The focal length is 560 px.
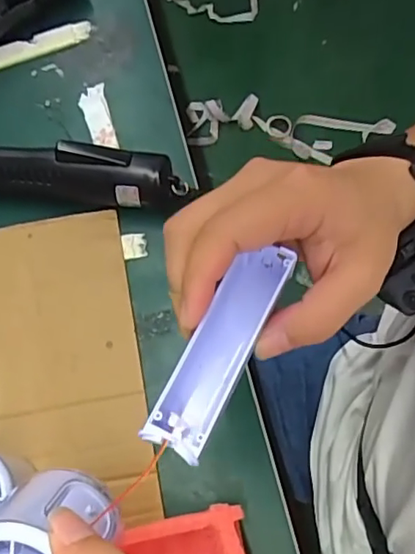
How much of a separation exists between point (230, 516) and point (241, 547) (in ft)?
0.058

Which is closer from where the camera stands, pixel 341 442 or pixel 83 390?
pixel 83 390

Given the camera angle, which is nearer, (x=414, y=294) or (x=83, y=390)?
(x=414, y=294)

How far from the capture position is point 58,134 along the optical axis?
17.65 inches

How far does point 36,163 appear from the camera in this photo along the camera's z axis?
400 mm

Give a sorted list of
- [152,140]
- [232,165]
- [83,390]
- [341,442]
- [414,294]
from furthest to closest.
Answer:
[232,165]
[341,442]
[152,140]
[83,390]
[414,294]

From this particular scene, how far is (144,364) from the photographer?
38.6 centimetres

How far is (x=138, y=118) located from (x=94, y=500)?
30.4cm

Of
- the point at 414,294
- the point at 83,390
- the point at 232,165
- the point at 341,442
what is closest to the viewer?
the point at 414,294

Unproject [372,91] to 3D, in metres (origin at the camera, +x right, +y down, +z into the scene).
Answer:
(0.477, -0.531, 1.696)

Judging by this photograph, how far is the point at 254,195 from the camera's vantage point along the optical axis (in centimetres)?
24.3

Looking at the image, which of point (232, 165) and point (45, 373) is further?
point (232, 165)

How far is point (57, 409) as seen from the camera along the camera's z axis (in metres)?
0.368

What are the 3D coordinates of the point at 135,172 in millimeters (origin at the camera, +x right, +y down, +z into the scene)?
(-51, -70, 395)

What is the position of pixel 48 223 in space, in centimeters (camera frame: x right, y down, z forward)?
(-11.7, -3.7, 41.1)

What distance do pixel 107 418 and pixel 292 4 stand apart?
1325 millimetres

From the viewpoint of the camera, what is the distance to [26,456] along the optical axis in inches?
14.01

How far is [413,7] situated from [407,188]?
1.554m

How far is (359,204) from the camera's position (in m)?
0.265

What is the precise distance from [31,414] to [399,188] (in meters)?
0.268

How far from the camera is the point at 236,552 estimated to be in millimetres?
302

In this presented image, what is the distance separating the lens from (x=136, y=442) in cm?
36.1

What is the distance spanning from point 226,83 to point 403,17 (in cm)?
54.3
